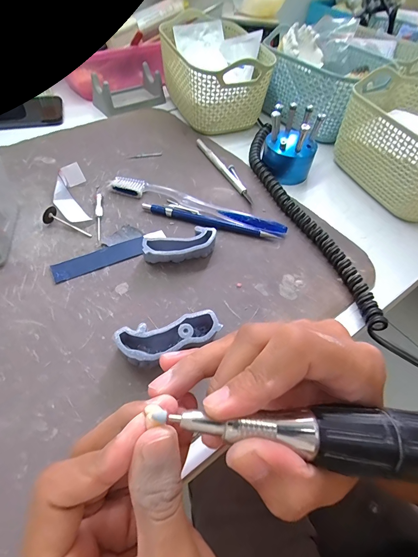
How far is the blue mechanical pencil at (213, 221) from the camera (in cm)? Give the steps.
Edge pixels: (142, 203), (282, 237)
Real size parallel to the image plane ≈ 14.3 cm
Apparent size = sqrt((282 - 142)^2 + (237 - 203)^2) = 144 px
Focal length ≈ 300 px
Depth = focal length * real size / apparent size = 300 * 14.3 / 144 = 29.8 cm
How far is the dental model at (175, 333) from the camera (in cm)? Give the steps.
Edge pixels: (117, 347), (222, 326)
Real size parallel to the image plane ≈ 7.6 cm
Apparent size = sqrt((222 - 117)^2 + (347 - 326)^2) = 107 px
Depth = focal length * real size / apparent size = 300 * 7.6 / 107 = 21.3 cm
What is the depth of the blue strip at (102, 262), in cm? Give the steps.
Edge pixels: (52, 276), (141, 244)
Real size parallel to the image plane ≈ 8.4 cm
Apparent size = sqrt((141 - 52)^2 + (276 - 244)^2) = 95 px
Depth = focal length * real size / apparent size = 300 * 8.4 / 95 = 26.5 cm
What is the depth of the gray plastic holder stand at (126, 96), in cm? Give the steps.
Edge pixels: (92, 97), (162, 81)
Real size parallel to the image plane ≈ 10.5 cm
Apparent size = sqrt((162 - 92)^2 + (97 - 81)^2) = 72 px
Depth = focal length * real size / apparent size = 300 * 10.5 / 72 = 43.8 cm
